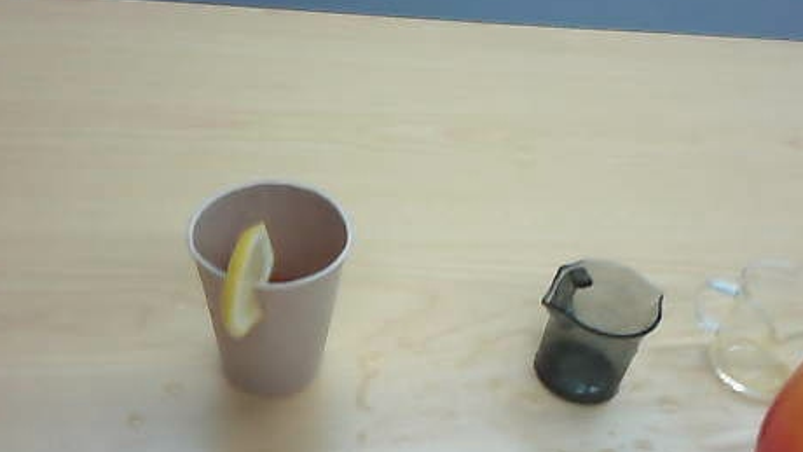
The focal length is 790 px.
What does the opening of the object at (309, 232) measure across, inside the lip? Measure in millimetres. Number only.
68
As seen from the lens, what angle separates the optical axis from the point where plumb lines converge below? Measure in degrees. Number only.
51
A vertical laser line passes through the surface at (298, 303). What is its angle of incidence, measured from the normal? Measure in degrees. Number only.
81
